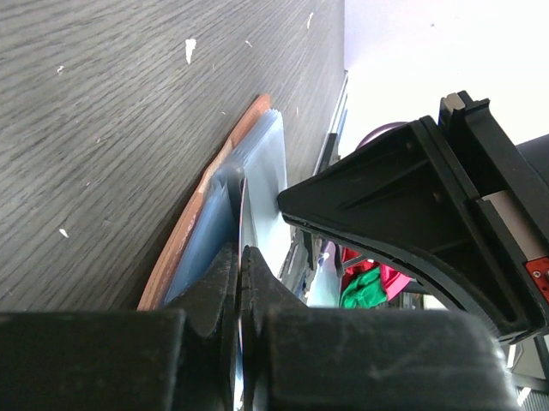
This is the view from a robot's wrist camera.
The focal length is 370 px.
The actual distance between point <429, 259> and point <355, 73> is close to 57.0 cm.
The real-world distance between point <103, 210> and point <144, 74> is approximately 4.3 cm.
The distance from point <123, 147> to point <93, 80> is 2.0 cm.
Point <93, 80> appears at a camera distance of 8.8 cm.
